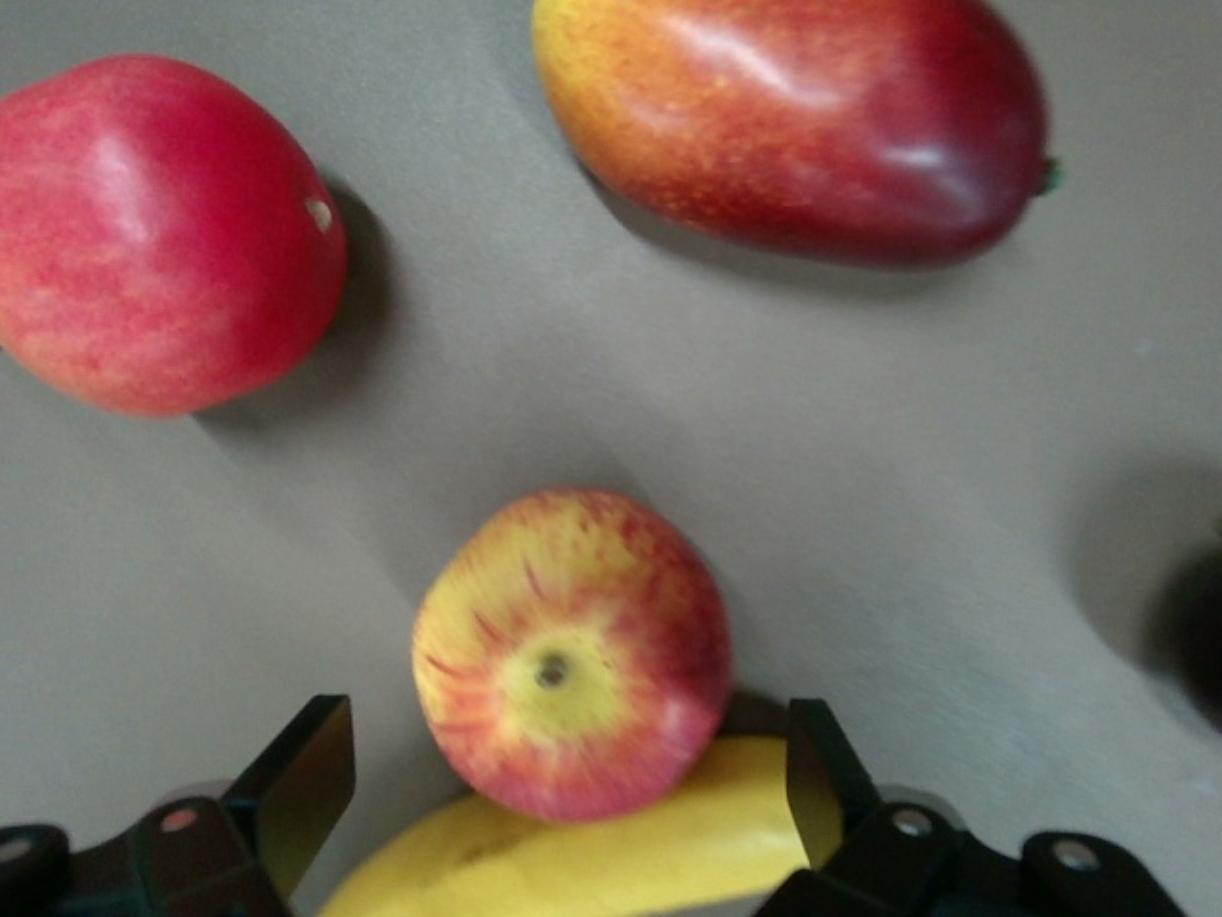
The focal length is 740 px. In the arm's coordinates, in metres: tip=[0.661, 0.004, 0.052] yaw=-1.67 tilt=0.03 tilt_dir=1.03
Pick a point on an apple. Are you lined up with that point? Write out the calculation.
Apple: at (569, 639)
Where the gripper would land: (570, 746)
Gap right in the picture ≈ 0.001 m
Gap up in the picture ≈ 0.027 m
Picture right, in the arm's axes = (cos(yaw), sin(yaw)) = (cos(-1.67), sin(-1.67)) = (-0.099, -0.995)
Picture up, in the arm's axes = (-sin(yaw), cos(yaw)) = (0.995, -0.099)
Move = gap right × picture right + gap up × picture up = 0.001 × (-0.099, -0.995) + 0.027 × (0.995, -0.099) = (0.027, -0.004) m
New position = tip + move = (0.661, 0.004) + (0.027, -0.004) = (0.688, 0.000) m
Distance to move = √(0.027² + (-0.004)²) = 0.027 m
Lined up (within 0.02 m)? 0.027 ≥ 0.02, so no
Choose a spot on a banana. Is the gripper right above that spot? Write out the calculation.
Banana: at (718, 839)
Where the gripper would land: (570, 746)
Gap right in the picture ≈ 0.035 m
Gap up in the picture ≈ -0.034 m
Picture right, in the arm's axes = (cos(yaw), sin(yaw)) = (cos(-1.67), sin(-1.67)) = (-0.099, -0.995)
Picture up, in the arm's axes = (-sin(yaw), cos(yaw)) = (0.995, -0.099)
Move = gap right × picture right + gap up × picture up = 0.035 × (-0.099, -0.995) + (-0.034) × (0.995, -0.099) = (-0.037, -0.031) m
New position = tip + move = (0.661, 0.004) + (-0.037, -0.031) = (0.624, -0.027) m
Distance to move = √((-0.037)² + (-0.031)²) = 0.048 m
Lined up (within 0.02 m)? 0.048 ≥ 0.02, so no
